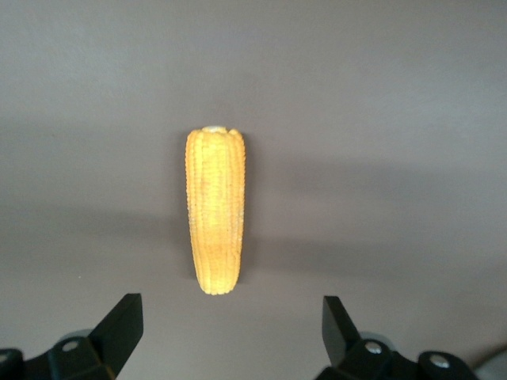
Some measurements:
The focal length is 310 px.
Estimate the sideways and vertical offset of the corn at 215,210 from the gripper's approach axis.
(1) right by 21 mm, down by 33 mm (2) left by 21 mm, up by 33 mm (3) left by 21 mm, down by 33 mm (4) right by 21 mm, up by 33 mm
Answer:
2
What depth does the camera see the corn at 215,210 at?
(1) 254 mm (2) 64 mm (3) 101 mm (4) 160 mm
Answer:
1
